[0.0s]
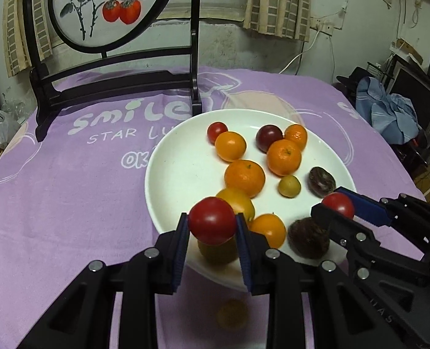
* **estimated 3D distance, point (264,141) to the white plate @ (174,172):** 12.4 cm
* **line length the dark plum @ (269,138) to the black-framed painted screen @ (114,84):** 30.5 cm
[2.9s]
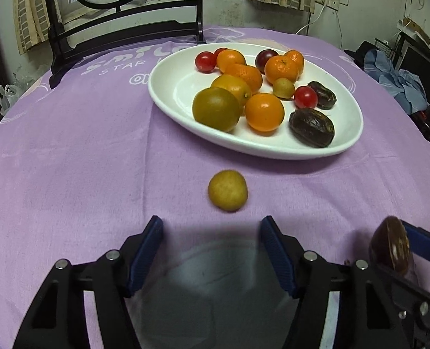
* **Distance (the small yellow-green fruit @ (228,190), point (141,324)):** 10.4 cm
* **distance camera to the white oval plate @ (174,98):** 19.0 cm
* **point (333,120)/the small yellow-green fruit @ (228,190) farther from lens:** point (333,120)
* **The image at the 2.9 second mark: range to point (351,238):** 11.5 cm
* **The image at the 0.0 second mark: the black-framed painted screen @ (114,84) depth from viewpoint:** 30.2 cm
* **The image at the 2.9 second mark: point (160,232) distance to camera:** 11.1 cm
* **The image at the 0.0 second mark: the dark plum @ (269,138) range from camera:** 24.1 cm
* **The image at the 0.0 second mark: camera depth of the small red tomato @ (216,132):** 24.7 cm
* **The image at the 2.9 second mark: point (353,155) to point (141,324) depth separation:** 8.3 cm
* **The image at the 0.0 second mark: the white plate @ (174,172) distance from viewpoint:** 21.8 cm
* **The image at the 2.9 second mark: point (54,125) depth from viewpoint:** 17.8 cm
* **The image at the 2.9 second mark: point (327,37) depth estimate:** 77.9 cm
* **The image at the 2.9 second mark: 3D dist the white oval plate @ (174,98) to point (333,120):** 18.9 cm
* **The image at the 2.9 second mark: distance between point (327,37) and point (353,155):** 117.0 cm
